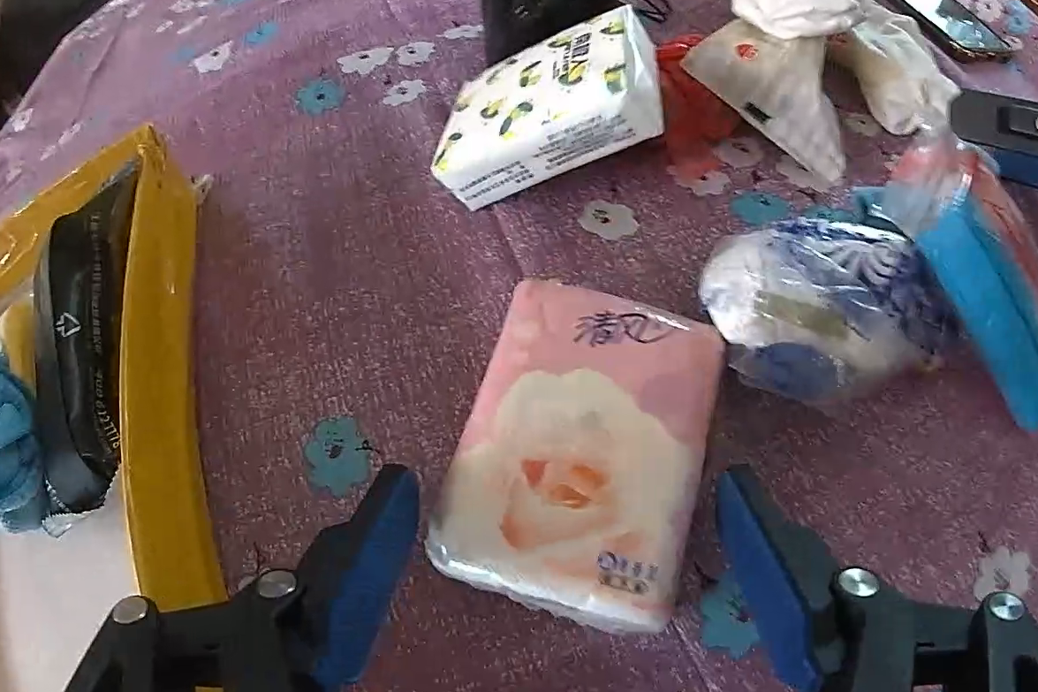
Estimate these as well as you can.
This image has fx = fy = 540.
Input: Which side edge of the frame is the blue-white wrapped roll farthest from: right or left?
A. left
B. right
Output: A.
Input: If the blue-white wrapped roll slid steadily rightward across the picture while the lemon-print tissue pack at pixel (552, 116) stayed put, would their side-to-side gap shrink at first?
A. yes
B. no
Output: B.
Input: If the centre marker had to be moved to sit on the yellow box at pixel (170, 300), should the marker go right or left?
A. right
B. left
Output: B.
Input: In a coordinate system for this image where y increases upward, would the lemon-print tissue pack at pixel (552, 116) get a higher y value than the blue-white wrapped roll?
A. yes
B. no
Output: A.
Input: In a selfie-style mirrored version of this photo, is the yellow box at pixel (170, 300) on the right side?
A. yes
B. no
Output: A.
